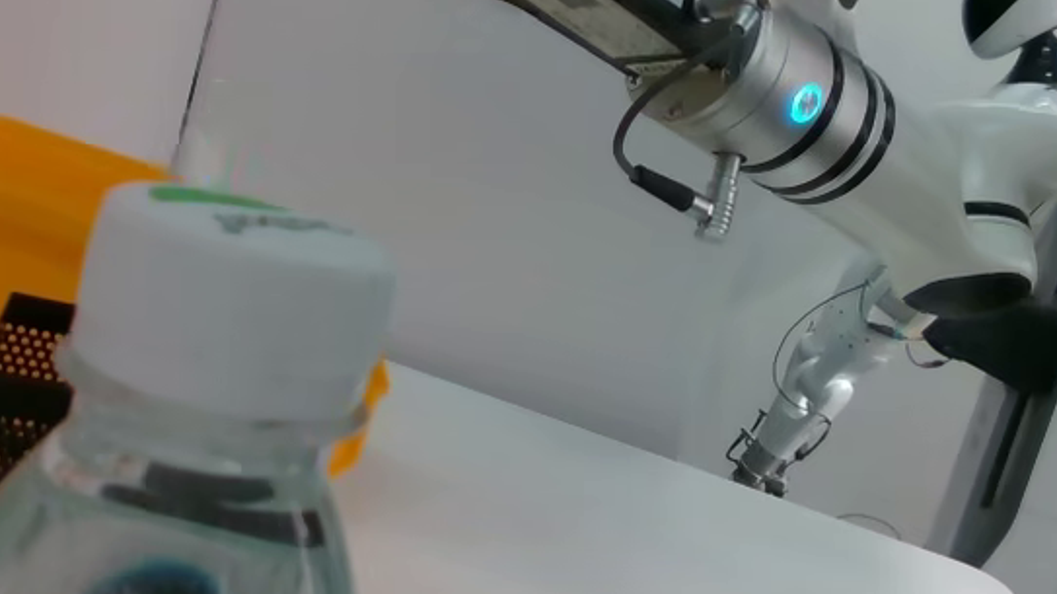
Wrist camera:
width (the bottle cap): 3 cm
